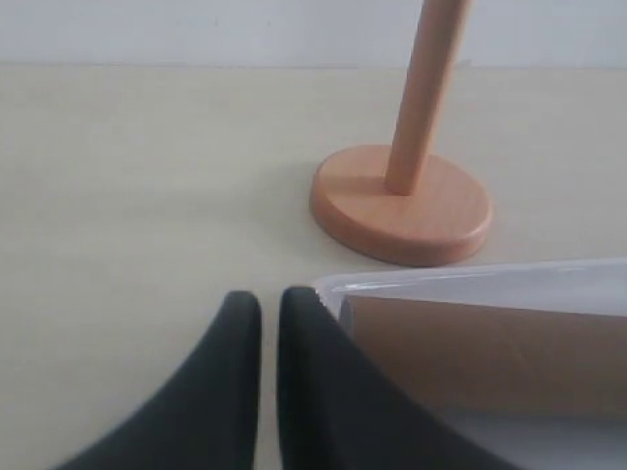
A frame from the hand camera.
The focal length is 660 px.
The range from the camera to point column 222, row 34 is 65.6cm.
distance from point column 222, row 34 to point column 512, row 113 is roughly 29.7cm
By my estimate, point column 308, row 168 is 53.3cm from the camera.
The segment joining point column 40, row 167 and point column 308, row 168 has a length of 20.8cm.
For point column 40, row 167 versus point column 447, row 403, closer to the camera is point column 447, row 403.
From the viewpoint of this photo, point column 156, row 455 is 6.6cm away.
Measured in 3D, the distance from point column 447, row 403 to point column 156, row 455 is 28.0cm.
Point column 512, row 113 appears at a camera distance of 65.2cm.
